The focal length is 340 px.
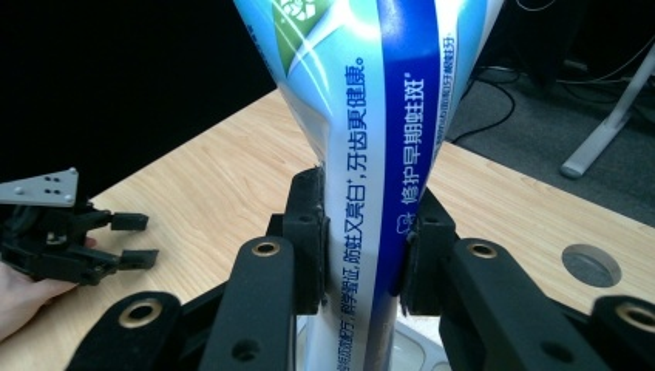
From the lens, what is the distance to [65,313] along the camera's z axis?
1.207ft

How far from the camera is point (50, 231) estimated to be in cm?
32.4

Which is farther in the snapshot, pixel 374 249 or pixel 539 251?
pixel 539 251

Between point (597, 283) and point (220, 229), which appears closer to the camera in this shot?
point (597, 283)

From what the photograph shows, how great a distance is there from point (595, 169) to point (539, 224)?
114.6 cm

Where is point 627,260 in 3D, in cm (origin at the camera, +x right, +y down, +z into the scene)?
(29.9, 7.5, 33.2)

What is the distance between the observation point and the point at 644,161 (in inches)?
48.27

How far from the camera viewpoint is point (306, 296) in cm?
8.3

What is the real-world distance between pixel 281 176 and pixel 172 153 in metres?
0.21

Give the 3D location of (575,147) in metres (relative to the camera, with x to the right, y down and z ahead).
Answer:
(0.974, -0.147, 1.306)

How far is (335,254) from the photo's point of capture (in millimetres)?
82

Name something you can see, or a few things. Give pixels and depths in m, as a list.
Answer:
- tube [371, 155]: 0.068 m
- container [410, 351]: 0.201 m

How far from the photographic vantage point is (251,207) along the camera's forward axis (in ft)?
1.45

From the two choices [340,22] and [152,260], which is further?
[152,260]

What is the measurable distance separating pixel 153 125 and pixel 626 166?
61.78 inches

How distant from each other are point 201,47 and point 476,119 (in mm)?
1199

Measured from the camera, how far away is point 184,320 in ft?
0.21

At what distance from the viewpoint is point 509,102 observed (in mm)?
1548
